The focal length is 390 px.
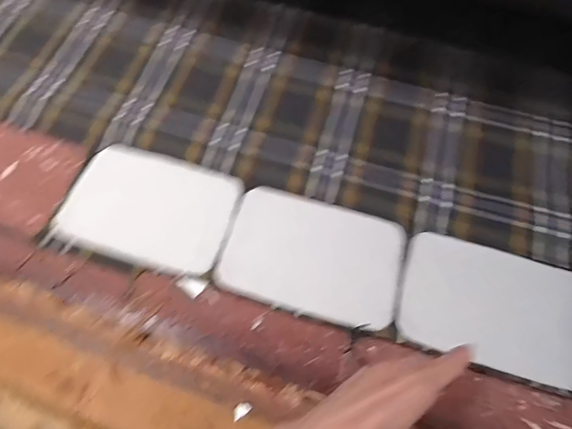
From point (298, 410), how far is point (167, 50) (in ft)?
1.65

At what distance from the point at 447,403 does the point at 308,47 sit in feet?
1.60

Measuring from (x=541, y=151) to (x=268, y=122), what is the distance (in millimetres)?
351

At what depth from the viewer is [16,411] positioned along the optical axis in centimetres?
36.7

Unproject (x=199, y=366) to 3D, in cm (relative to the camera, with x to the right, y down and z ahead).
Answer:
(-9.2, 16.0, 41.0)

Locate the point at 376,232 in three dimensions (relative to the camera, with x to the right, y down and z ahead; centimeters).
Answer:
(10.7, 2.1, 45.8)

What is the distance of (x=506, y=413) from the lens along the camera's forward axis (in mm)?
380

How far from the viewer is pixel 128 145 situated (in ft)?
1.62

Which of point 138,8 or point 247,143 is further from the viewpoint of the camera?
point 138,8

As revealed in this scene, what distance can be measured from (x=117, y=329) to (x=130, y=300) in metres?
0.03

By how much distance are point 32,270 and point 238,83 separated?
1.132ft

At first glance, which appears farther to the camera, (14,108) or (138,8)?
(138,8)

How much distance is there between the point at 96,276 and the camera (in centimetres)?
42.5

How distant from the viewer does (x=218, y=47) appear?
0.56 meters

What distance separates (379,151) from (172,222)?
27.0 centimetres

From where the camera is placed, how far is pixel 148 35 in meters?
0.57

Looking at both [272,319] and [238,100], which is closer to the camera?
[272,319]

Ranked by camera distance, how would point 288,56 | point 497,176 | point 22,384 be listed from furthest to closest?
point 288,56 → point 497,176 → point 22,384

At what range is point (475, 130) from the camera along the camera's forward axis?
19.74 inches

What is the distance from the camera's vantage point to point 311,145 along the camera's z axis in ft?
1.63

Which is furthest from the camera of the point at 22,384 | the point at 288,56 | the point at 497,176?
the point at 288,56

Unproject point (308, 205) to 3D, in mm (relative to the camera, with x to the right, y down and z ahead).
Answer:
(27, -11, 470)

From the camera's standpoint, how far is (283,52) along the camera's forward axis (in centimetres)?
56.9
